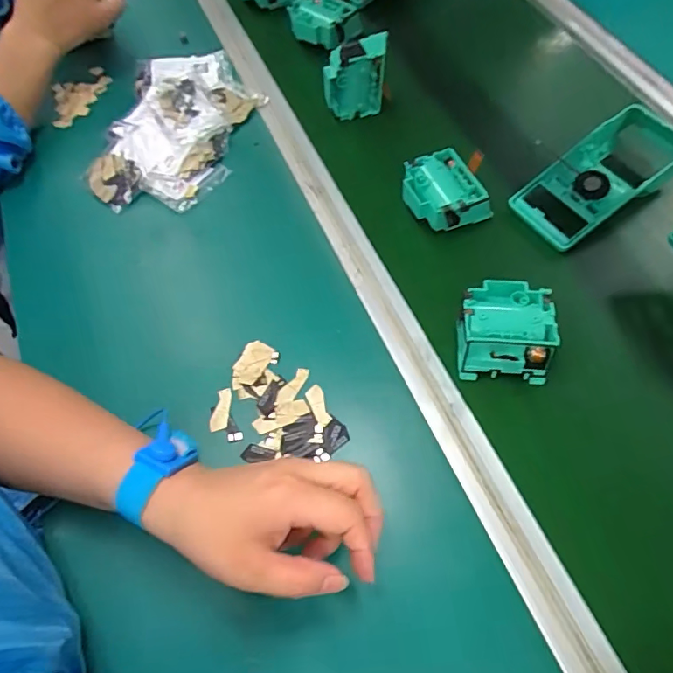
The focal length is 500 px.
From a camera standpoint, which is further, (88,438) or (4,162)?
(4,162)

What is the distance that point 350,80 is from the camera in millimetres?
576

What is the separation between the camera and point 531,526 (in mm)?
374

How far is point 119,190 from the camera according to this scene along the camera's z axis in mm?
547

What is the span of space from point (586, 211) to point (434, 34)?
42.2cm

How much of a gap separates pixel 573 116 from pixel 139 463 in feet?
2.281

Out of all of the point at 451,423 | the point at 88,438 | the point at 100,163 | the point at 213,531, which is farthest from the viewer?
the point at 100,163

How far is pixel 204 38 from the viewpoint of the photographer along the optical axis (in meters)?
0.896

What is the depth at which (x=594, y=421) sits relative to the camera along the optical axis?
1.381 feet

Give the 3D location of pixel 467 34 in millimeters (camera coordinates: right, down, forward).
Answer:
(197, -455, 747)

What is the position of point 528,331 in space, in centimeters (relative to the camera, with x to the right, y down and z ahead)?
(15.9, -0.4, 41.2)

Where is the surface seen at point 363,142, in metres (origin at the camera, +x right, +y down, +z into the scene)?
(0.041, -0.295, 0.754)

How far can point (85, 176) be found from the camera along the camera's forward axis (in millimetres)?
567

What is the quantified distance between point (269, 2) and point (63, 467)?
758 millimetres

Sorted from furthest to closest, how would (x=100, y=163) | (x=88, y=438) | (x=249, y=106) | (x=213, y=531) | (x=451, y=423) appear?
(x=249, y=106) > (x=100, y=163) > (x=451, y=423) > (x=88, y=438) > (x=213, y=531)

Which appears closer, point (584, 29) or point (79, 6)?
point (79, 6)

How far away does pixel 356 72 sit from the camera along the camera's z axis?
568 millimetres

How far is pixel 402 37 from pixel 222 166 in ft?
1.247

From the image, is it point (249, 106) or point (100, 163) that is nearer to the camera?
point (100, 163)

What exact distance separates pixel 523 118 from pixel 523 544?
0.610 meters

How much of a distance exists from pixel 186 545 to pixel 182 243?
1.102 ft

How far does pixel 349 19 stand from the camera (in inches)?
26.21

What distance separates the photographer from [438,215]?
48.7 cm
